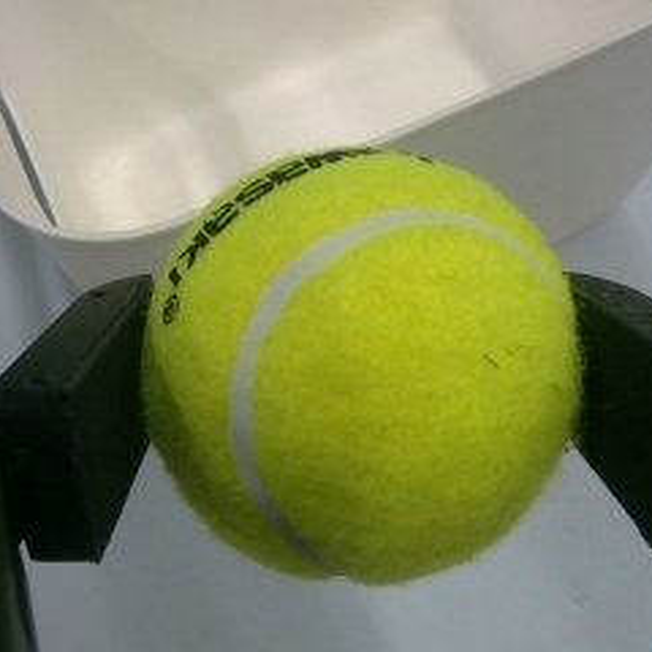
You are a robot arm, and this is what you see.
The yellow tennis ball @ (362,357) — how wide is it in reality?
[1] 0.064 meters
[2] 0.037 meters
[1]
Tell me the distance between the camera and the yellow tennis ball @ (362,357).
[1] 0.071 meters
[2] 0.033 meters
[1]
